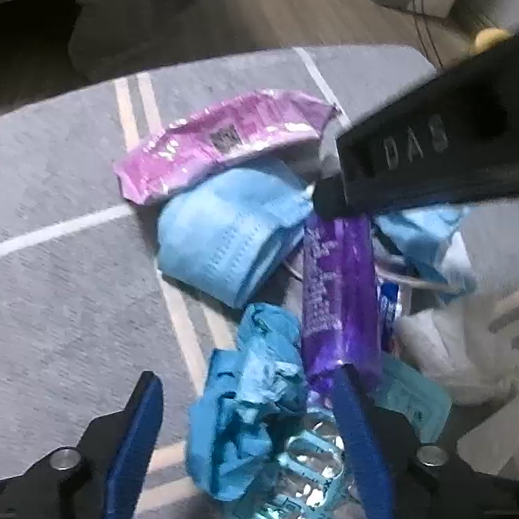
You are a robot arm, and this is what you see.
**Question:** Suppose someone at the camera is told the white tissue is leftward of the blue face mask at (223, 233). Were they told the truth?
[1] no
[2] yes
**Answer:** [1] no

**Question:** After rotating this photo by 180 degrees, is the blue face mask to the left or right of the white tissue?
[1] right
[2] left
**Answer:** [1] right

